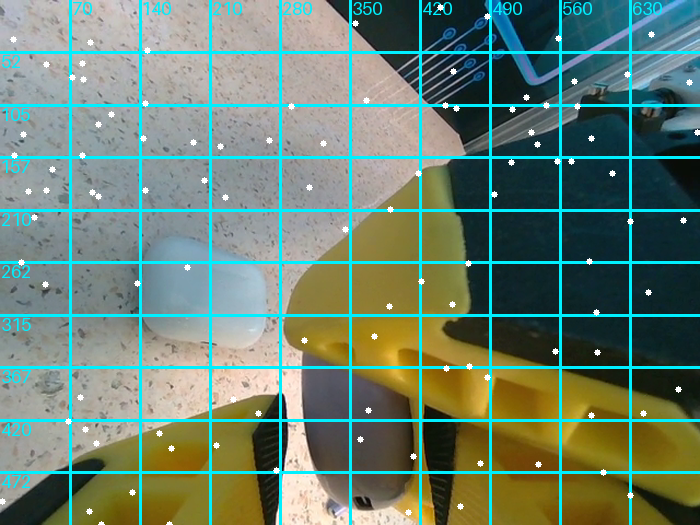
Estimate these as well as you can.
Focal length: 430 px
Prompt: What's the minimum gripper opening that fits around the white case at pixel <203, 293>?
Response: approximately 56 mm

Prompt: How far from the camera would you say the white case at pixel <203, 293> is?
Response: approximately 176 mm

